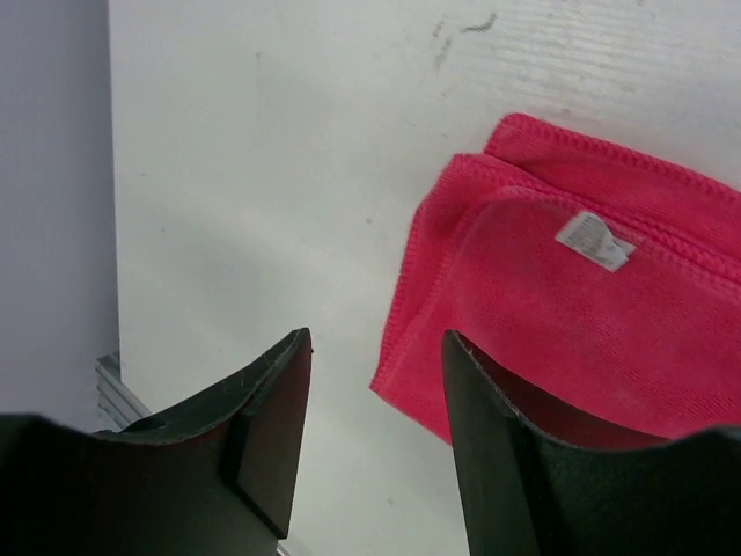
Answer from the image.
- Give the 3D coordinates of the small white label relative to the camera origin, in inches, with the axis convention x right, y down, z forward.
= (3.0, -0.7, 6.6)
